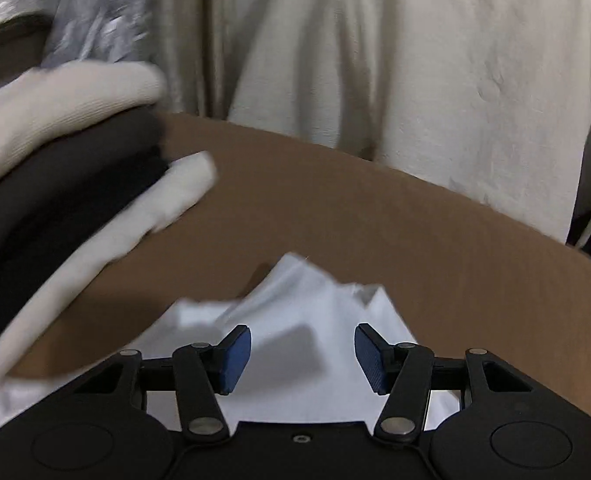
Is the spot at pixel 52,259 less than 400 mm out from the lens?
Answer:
Yep
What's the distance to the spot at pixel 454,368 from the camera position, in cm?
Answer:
About 8.3 cm.
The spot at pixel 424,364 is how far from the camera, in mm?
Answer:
About 82 mm.
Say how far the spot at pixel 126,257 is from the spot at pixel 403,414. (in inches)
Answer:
Best guess: 12.2 in.
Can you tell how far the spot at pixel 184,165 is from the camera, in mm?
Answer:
Estimated at 360 mm.
